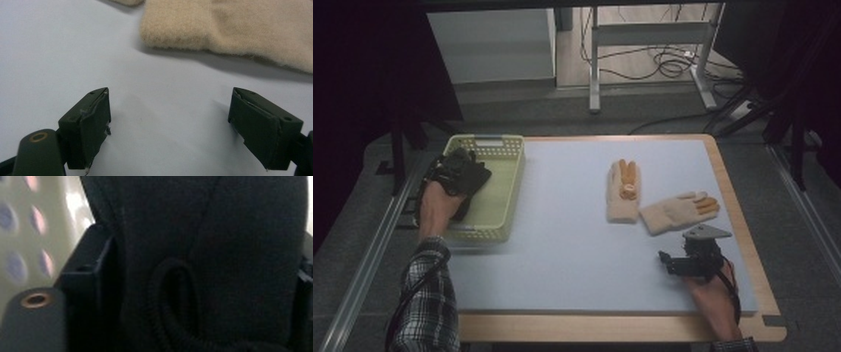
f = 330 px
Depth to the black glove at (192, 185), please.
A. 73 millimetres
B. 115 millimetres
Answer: A.
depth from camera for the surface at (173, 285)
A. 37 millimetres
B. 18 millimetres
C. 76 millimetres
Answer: C.
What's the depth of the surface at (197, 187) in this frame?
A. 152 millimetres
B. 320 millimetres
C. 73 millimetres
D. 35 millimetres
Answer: C.
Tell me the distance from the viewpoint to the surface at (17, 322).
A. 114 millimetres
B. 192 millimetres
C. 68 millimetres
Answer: C.
